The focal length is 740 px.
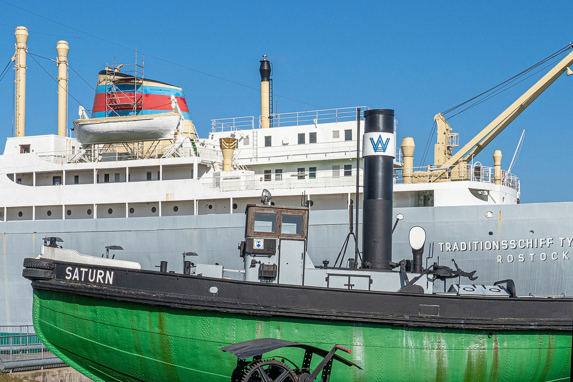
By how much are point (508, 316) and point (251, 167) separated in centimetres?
2003

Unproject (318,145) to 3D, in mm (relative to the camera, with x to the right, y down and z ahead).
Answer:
(1308, -1837, 30095)

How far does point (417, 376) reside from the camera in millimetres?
12105

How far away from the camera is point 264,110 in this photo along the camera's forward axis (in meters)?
36.3

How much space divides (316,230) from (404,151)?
15.9ft

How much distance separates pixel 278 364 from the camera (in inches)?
330

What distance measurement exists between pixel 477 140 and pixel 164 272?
19.9 meters

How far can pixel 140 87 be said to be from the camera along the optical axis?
109 feet

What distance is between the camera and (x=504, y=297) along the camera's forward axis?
12.1 meters

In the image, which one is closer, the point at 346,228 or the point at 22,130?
the point at 346,228

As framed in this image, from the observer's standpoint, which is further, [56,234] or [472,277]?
[56,234]

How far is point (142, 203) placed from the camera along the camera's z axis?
1188 inches

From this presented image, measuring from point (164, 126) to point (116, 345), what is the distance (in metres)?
19.2

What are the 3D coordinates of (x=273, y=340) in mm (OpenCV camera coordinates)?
(-155, 1811, 8853)

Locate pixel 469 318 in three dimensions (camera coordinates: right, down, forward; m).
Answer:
(3.01, 2.10, 12.00)

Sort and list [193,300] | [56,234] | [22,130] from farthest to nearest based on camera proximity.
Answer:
1. [22,130]
2. [56,234]
3. [193,300]

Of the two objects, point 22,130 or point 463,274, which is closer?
point 463,274

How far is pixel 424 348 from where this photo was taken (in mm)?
12009

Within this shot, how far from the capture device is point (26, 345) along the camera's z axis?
2338 centimetres

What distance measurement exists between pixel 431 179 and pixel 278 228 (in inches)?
598

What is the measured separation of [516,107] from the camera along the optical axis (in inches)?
1159

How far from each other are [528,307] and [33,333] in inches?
819

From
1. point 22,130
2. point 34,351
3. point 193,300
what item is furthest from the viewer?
point 22,130
